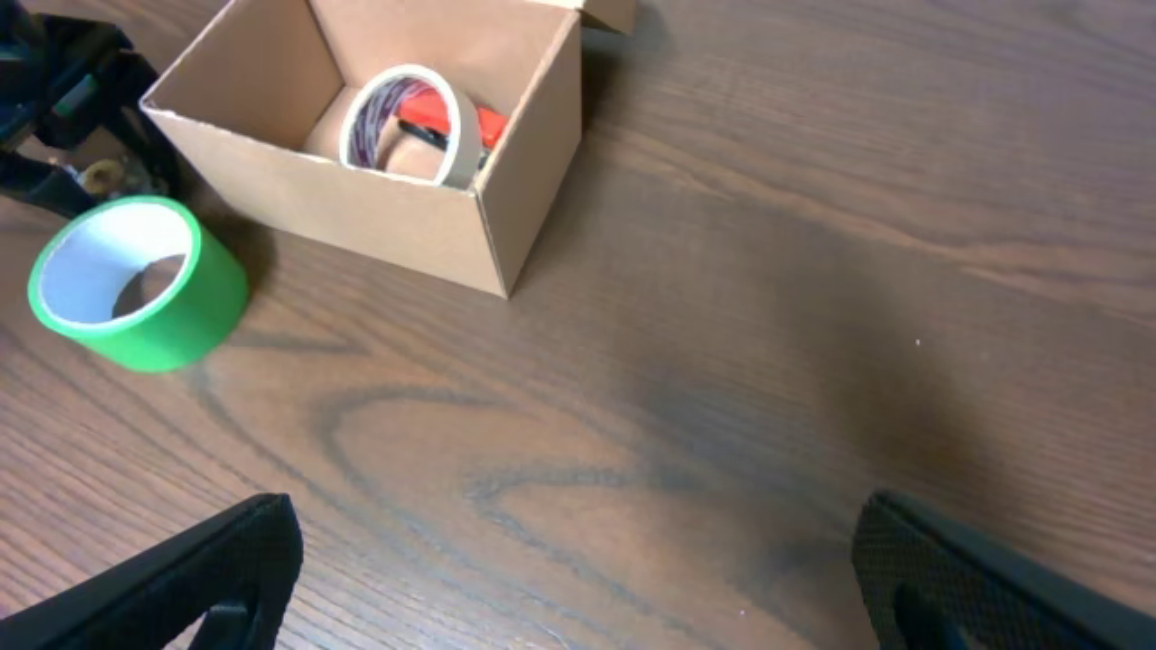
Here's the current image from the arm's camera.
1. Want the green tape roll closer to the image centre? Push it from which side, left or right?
left
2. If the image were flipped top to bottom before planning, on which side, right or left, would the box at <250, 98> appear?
left
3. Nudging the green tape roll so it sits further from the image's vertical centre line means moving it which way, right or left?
left
